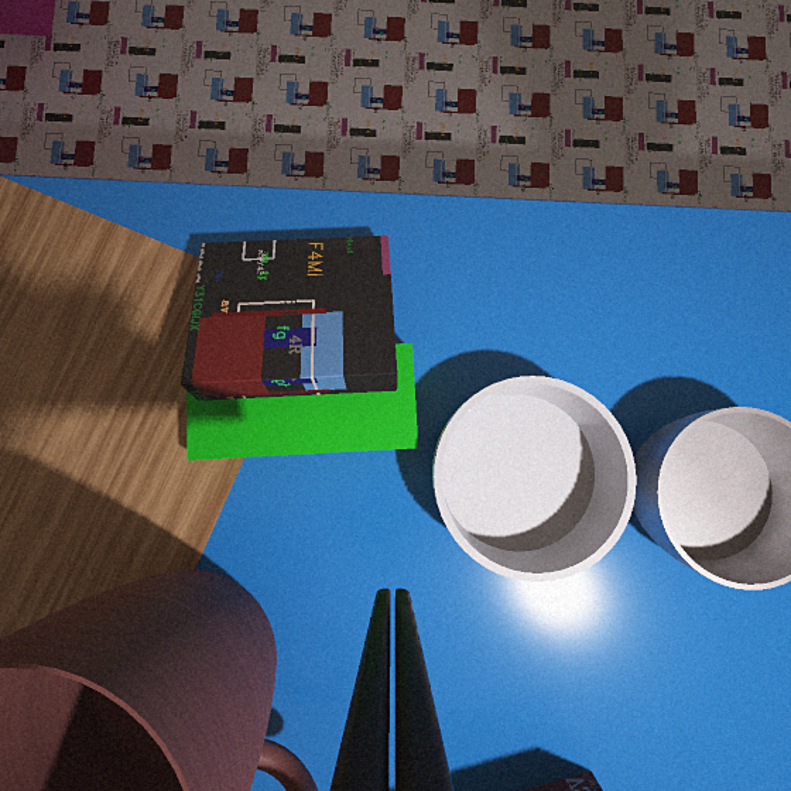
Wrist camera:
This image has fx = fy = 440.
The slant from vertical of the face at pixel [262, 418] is 90 deg.
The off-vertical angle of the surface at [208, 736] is 1 deg.
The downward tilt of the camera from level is 85 deg.
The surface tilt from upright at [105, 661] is 0 deg.
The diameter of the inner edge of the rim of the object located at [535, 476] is 0.079 metres.
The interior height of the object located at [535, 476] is 0.025 metres.
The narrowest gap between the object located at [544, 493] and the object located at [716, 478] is 0.008 metres.
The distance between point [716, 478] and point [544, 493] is 0.082 metres.
